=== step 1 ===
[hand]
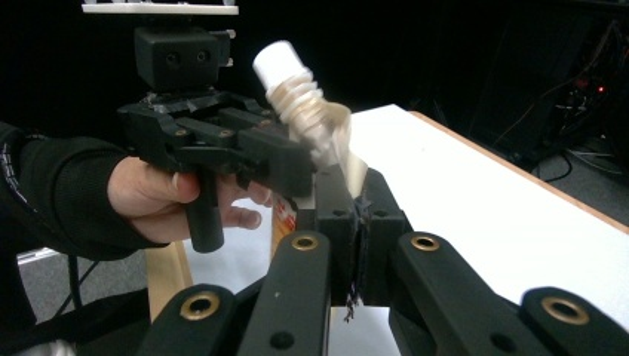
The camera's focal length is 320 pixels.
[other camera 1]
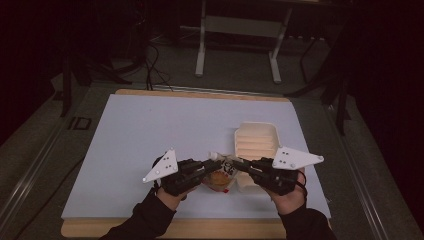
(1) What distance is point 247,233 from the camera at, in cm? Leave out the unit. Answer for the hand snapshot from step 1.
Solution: 40.8
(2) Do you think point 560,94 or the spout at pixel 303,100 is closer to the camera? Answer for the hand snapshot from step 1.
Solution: spout at pixel 303,100
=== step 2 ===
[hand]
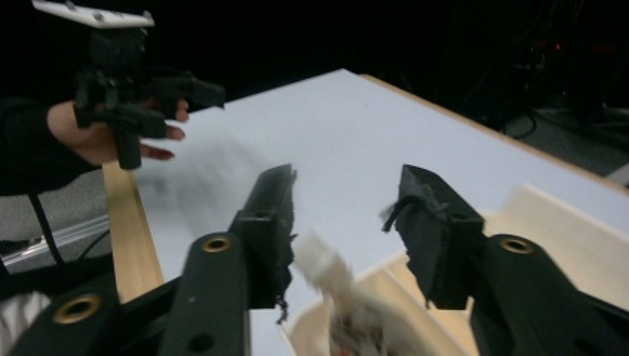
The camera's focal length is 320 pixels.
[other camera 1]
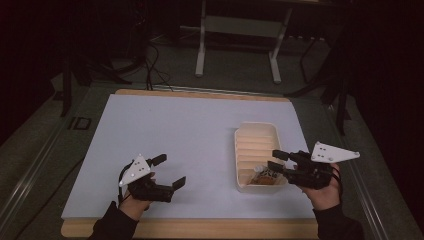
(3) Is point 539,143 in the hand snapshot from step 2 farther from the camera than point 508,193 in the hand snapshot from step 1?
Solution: Yes
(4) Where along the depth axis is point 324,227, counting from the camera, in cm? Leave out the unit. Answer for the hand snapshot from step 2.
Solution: 37.4
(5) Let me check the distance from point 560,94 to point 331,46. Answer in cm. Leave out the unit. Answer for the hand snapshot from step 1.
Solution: 99.3
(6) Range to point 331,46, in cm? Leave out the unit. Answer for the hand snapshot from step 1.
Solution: 119.2
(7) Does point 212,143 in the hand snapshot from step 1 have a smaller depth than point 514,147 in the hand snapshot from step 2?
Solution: Yes
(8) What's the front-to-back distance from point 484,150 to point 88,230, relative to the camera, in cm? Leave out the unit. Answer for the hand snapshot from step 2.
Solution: 76.0
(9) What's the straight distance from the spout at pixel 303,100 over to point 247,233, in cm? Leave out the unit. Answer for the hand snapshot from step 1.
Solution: 31.3
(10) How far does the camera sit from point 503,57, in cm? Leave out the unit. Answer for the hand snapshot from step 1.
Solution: 134.7
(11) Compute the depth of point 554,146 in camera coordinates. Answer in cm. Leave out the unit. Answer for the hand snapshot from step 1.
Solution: 159.7
